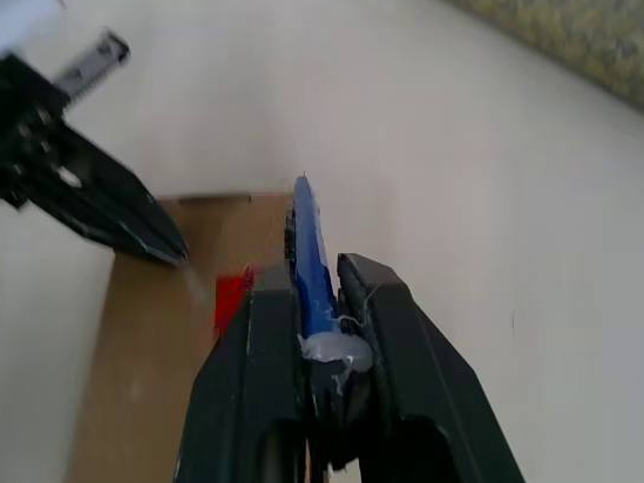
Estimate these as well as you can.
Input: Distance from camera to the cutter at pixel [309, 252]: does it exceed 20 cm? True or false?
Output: false
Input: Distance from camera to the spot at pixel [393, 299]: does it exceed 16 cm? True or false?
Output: false
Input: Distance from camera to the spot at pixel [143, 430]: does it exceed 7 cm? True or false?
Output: true
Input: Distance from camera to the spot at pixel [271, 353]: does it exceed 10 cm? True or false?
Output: false
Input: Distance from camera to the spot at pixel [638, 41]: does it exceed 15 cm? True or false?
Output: true
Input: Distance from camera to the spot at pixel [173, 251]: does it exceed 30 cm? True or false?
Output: false
